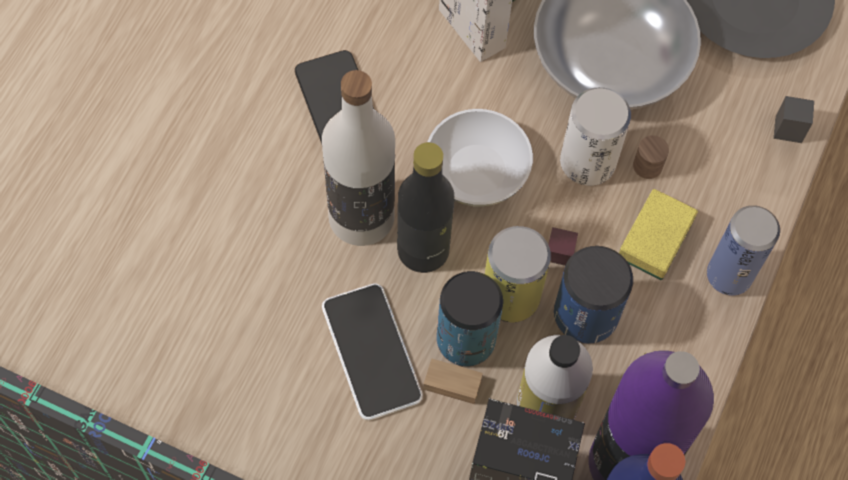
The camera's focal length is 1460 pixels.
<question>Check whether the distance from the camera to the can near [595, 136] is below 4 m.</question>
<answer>Yes.</answer>
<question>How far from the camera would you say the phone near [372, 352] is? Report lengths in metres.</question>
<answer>1.61 m.</answer>
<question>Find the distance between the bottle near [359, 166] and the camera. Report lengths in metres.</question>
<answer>1.49 m.</answer>
